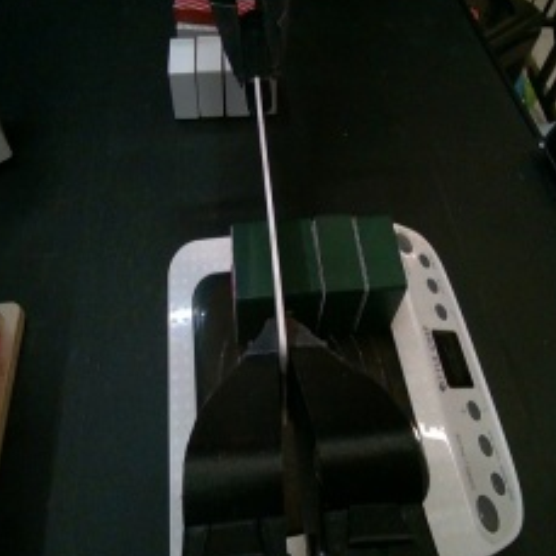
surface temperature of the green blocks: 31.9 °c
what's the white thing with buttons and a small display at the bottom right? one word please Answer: scale
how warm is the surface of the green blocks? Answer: 31.9 °c
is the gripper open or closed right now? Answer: looks open
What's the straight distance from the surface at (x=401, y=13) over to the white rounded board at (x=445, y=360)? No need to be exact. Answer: About 13 in.
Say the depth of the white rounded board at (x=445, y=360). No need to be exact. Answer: Roughly 9 in from the viewpoint.
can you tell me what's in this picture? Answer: a black gripper is reaching over a white kitchen scale with a row of dark green blocks on it, and some white blocks sit further back on a dark table.
